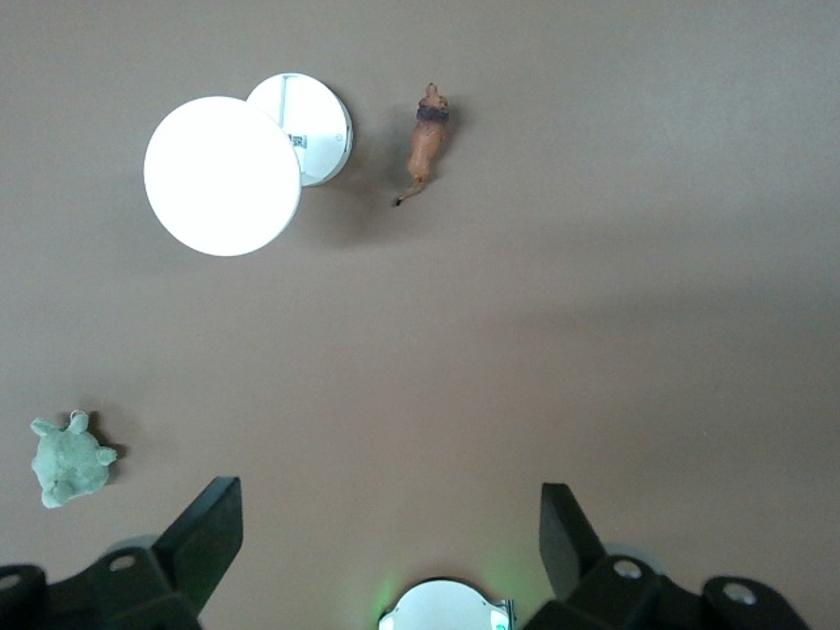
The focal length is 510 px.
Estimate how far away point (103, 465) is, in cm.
66.9
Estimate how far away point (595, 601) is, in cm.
9.5
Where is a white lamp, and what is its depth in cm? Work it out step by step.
Pixel: (229, 160)
Edge pixels: (190, 102), (296, 207)
Size in pixels = sqrt((296 - 190)^2 + (207 - 102)^2) = 149 px
Real size: about 10.7 cm
Depth = focal length * real size / size in pixels = 510 * 10.7 / 149 = 36.6 cm
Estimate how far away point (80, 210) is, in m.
0.611
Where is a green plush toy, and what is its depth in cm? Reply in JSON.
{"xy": [71, 462], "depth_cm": 64.8}
